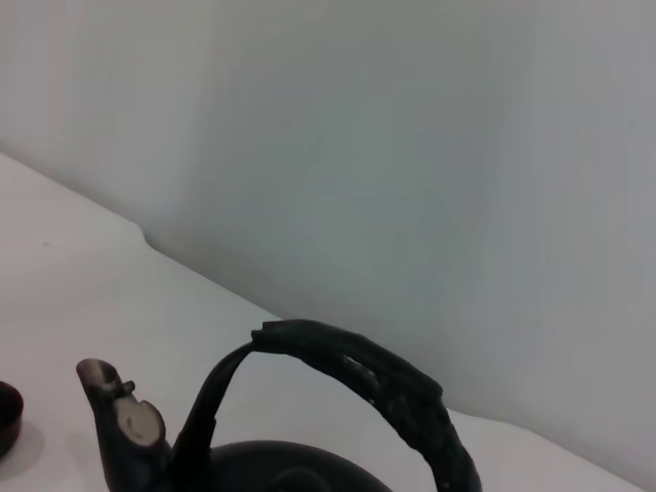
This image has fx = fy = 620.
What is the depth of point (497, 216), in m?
0.400
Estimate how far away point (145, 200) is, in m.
0.607
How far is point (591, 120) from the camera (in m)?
0.354
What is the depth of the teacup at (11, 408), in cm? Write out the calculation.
Physical size: about 3.4 cm
Edge pixels: (11, 385), (11, 448)
Size in pixels = 448 - 385 = 63 px
Depth = focal length * physical size / size in pixels = 620 * 3.4 / 63 = 33.5 cm
